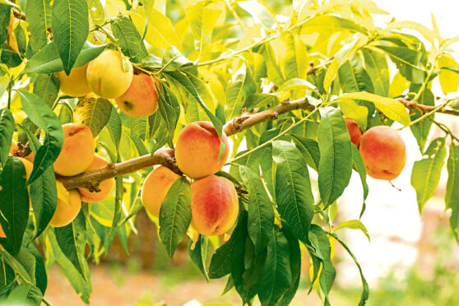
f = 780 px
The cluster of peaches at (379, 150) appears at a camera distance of 105.8cm.
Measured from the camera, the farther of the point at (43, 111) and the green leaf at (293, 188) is the green leaf at (293, 188).
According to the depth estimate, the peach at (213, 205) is 87.4cm from the camera.
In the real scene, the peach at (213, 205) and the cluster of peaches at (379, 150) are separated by 29.6cm, point to point.
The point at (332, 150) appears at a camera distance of 86.9cm.
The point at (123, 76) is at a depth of 81.7cm.
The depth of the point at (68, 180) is 89.3cm.
